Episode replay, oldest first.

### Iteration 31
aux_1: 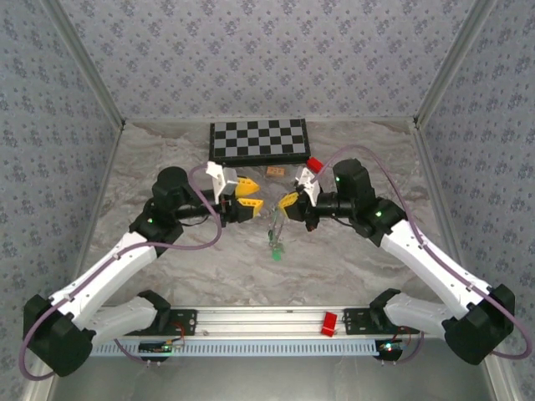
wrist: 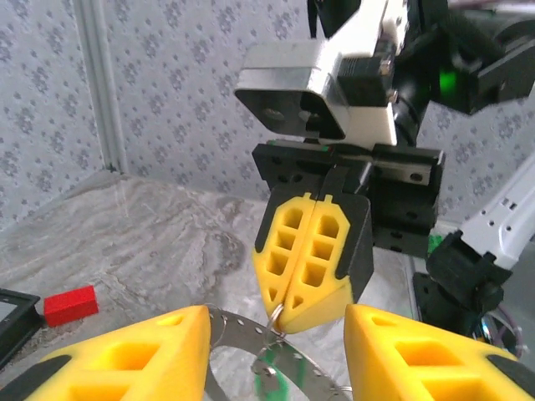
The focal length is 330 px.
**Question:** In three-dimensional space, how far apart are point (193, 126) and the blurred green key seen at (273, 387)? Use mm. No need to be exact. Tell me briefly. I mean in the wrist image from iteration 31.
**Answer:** Estimated: 713 millimeters.


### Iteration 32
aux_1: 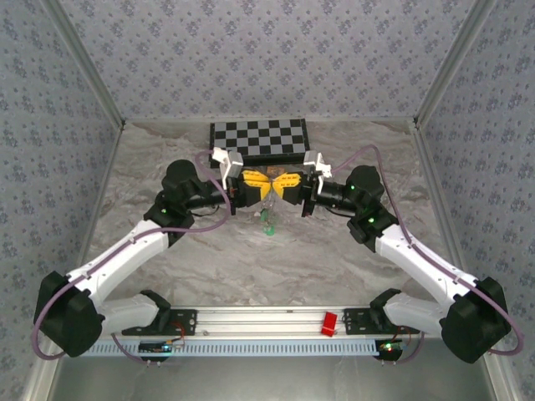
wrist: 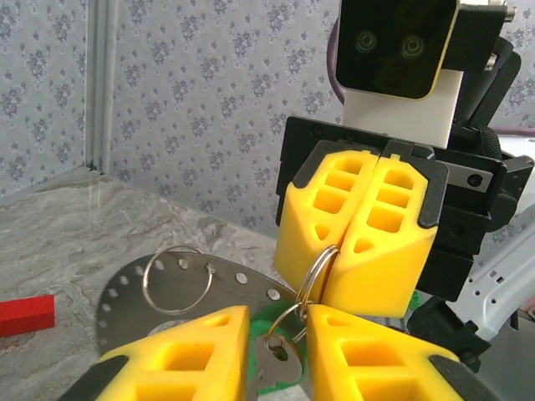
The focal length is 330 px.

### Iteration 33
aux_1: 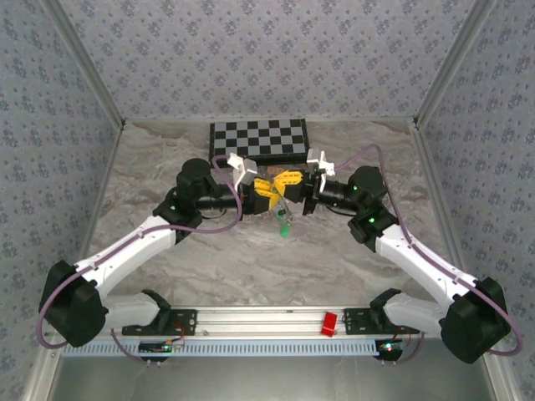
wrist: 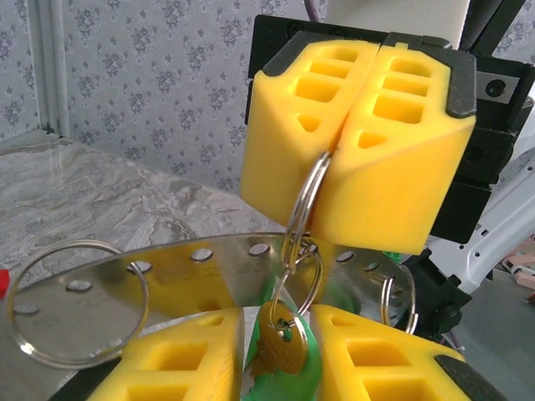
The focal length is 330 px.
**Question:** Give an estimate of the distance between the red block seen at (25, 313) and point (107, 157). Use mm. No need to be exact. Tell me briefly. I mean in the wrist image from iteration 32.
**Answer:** I get 523 millimeters.

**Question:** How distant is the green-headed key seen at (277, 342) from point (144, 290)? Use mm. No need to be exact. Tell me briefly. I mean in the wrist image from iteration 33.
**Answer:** The distance is about 35 millimeters.

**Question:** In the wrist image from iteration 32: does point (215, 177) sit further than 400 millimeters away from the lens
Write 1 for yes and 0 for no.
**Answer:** 1

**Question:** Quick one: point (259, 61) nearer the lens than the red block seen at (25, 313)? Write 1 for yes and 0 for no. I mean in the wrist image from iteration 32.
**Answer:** 0

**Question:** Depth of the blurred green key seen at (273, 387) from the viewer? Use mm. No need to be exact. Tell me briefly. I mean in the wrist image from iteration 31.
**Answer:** Roughly 153 millimeters.

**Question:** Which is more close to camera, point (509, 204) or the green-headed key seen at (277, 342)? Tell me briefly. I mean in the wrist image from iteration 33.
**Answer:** It looks like the green-headed key seen at (277, 342) is nearer.

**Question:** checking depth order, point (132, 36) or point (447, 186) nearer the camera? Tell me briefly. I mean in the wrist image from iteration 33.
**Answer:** Pretty sure it's point (447, 186).

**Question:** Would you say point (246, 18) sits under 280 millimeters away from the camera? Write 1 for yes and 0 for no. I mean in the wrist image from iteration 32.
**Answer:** 0

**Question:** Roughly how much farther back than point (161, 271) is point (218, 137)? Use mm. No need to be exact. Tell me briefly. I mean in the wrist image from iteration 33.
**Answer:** Estimated 639 millimeters.

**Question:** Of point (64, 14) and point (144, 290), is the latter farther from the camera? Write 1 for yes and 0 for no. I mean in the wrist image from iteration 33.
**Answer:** 0

